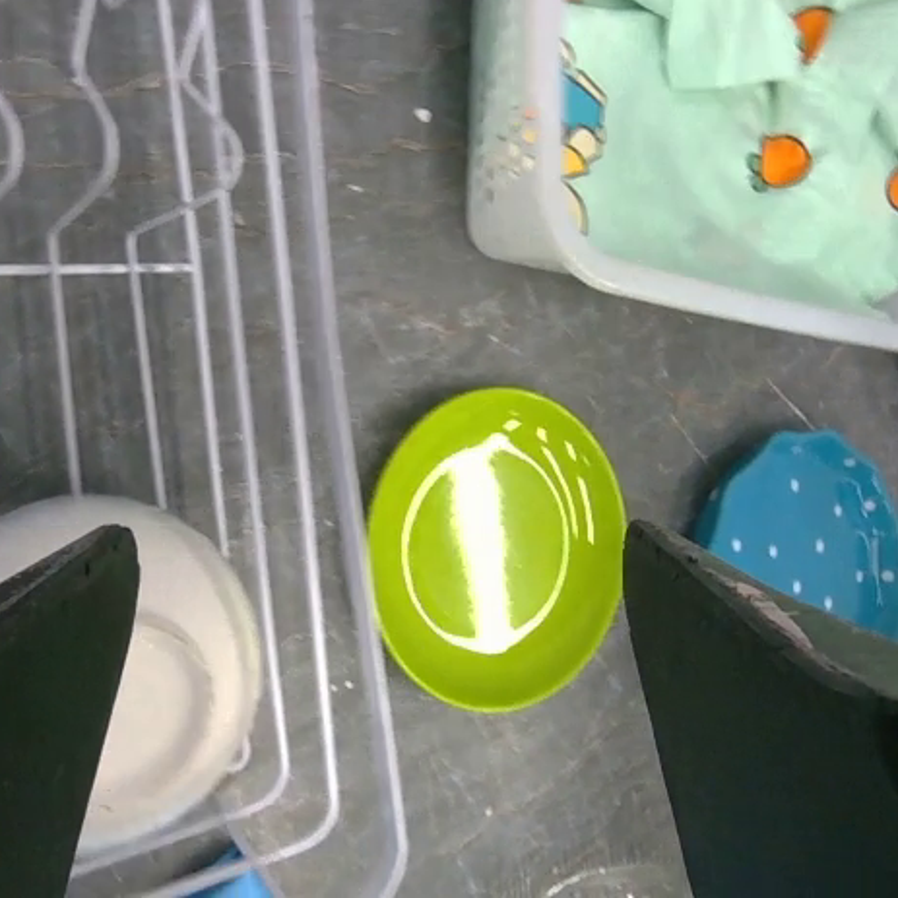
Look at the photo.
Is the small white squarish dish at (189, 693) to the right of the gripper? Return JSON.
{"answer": false}
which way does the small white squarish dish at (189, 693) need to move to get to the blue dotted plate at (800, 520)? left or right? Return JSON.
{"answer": "right"}
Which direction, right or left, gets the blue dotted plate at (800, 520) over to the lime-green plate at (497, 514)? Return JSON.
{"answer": "left"}
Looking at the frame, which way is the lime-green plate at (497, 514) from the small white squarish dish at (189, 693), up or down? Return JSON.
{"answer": "up"}
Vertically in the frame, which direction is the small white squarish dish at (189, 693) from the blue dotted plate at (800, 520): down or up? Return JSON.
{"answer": "down"}
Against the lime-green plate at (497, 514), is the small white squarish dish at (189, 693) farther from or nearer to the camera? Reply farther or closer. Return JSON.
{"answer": "closer"}
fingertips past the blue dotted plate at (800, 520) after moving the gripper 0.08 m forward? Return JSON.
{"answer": false}
